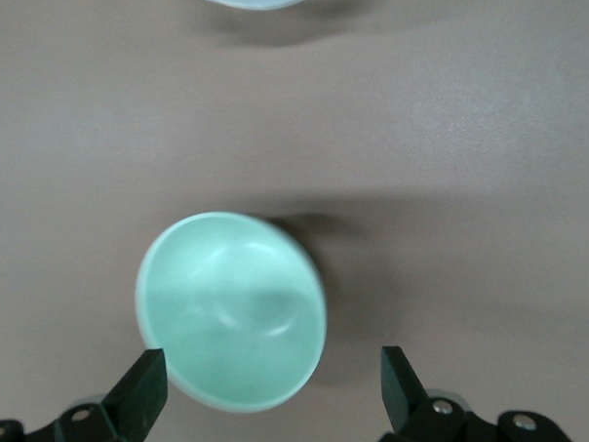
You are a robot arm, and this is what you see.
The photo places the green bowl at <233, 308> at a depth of 0.298 m.
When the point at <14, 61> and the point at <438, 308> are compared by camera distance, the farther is the point at <14, 61>.
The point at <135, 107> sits 0.304 m from the camera.
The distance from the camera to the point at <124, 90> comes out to 0.304 m.
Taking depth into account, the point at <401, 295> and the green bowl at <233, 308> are 0.129 m apart.
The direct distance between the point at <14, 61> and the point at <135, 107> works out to 0.132 m.
